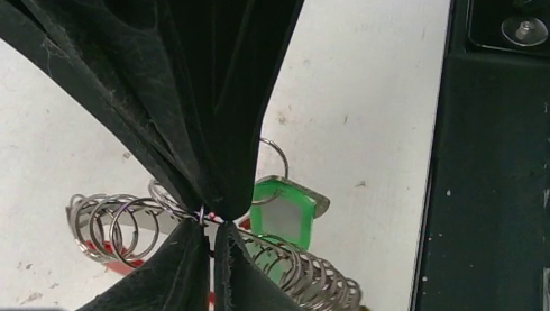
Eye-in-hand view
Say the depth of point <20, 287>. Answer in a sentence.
I'd say 27.7cm.
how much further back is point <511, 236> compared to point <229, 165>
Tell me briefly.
16.7cm more distance.
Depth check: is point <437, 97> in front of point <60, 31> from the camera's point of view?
No.
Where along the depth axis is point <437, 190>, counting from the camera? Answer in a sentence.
I'd estimate 30.6cm.
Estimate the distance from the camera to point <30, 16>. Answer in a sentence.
I'd say 8.3cm.
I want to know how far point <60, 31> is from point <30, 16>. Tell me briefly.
Around 0.6cm.
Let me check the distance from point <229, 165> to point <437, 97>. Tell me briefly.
Around 25.6cm, point to point.
